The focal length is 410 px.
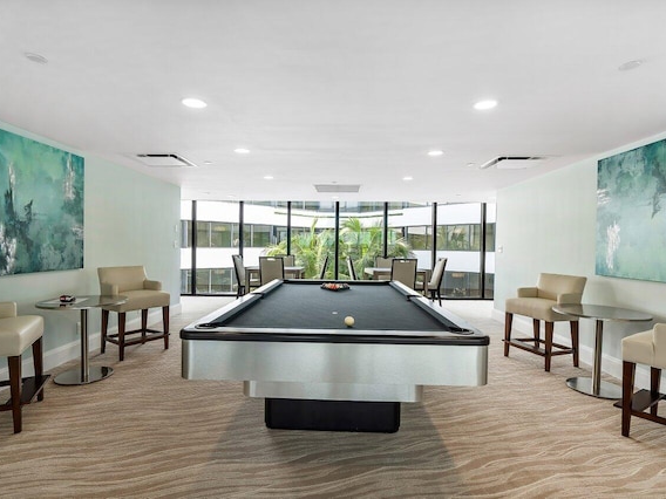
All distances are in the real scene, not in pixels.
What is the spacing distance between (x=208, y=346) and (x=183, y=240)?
818cm

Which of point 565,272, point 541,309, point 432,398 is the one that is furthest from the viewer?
point 565,272

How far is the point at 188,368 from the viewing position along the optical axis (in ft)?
6.70

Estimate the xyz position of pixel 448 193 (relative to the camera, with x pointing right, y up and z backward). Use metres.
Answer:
(2.18, 1.05, -7.77)

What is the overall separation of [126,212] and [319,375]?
4715 mm

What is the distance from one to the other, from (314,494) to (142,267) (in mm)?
4157

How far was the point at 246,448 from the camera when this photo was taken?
2643mm

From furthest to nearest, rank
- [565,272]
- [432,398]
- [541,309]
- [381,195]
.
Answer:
1. [381,195]
2. [565,272]
3. [541,309]
4. [432,398]

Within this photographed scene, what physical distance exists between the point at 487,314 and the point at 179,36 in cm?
709

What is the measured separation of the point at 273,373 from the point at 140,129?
2.80 metres

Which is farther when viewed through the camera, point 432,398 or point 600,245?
point 600,245

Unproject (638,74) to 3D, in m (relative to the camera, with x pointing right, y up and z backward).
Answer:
(1.76, 1.01, -2.36)

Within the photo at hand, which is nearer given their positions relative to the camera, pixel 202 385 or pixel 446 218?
pixel 202 385

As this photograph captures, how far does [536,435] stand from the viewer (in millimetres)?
2865

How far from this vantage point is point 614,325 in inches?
166

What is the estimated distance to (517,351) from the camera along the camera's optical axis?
199 inches

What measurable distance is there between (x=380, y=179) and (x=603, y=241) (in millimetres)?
3076

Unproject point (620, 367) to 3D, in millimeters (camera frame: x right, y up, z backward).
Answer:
(2863, -1171, -4076)

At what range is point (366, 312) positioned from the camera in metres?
2.95

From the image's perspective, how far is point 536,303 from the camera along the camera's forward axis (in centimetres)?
444

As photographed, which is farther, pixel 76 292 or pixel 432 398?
pixel 76 292

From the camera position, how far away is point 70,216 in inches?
178

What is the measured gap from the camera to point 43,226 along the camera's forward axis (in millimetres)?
4104
